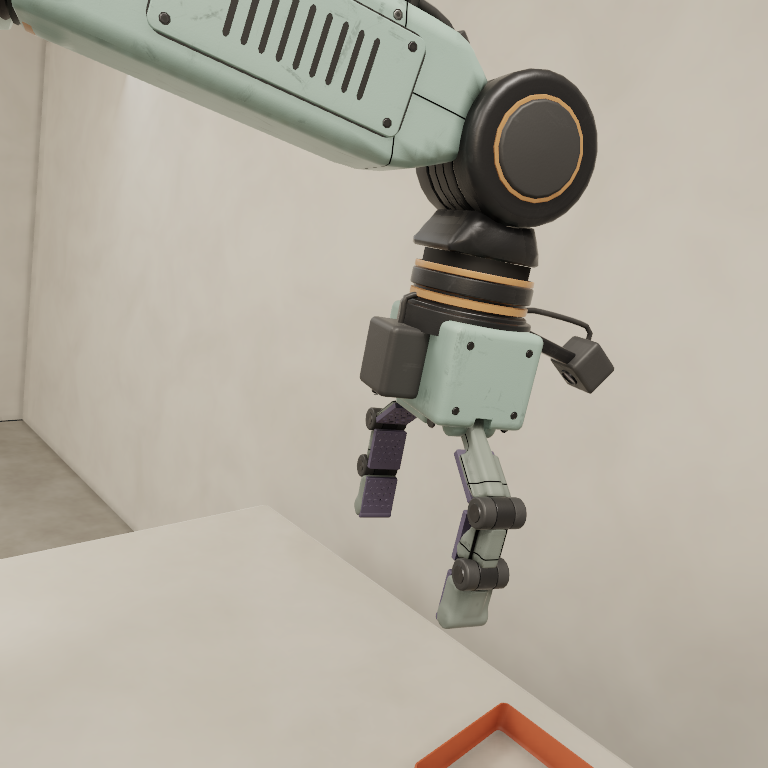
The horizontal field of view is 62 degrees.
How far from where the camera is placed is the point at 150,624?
1071 millimetres

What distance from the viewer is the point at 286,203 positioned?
218.4cm

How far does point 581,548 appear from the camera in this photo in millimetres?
1472

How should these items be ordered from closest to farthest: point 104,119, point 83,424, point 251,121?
point 251,121 → point 104,119 → point 83,424

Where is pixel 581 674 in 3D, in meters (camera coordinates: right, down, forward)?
(0.462, 0.679, 1.483)

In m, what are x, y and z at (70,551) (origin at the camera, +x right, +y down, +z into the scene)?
(-0.609, 0.326, 1.233)

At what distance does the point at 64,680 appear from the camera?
917mm

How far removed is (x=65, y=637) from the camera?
100.3 cm

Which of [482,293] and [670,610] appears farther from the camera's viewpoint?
[670,610]

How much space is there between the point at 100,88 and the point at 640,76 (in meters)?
2.816

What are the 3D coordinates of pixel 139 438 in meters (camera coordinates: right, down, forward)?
(-1.162, 0.259, 3.015)

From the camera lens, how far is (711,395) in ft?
4.160

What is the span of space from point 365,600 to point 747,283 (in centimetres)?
96.4

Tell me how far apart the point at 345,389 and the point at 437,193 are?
169.2cm

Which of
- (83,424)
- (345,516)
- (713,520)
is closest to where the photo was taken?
(713,520)

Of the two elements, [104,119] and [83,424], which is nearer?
[104,119]

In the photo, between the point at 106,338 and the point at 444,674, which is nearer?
the point at 444,674

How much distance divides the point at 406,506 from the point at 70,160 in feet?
9.474

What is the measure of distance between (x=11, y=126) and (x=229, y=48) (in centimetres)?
423.9

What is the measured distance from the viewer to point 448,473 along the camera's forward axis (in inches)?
68.31

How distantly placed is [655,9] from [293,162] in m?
1.205

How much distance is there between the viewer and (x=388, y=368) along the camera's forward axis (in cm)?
30.9

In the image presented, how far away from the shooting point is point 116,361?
10.370 ft
